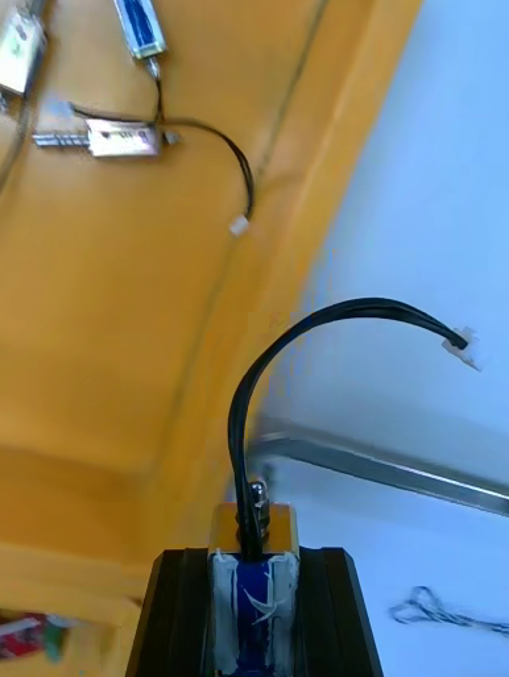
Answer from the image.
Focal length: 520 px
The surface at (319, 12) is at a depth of 0.232 metres.
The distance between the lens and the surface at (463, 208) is 0.274 metres.
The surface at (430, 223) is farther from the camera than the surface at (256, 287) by 0.068 metres.
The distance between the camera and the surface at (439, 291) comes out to 0.286 metres.
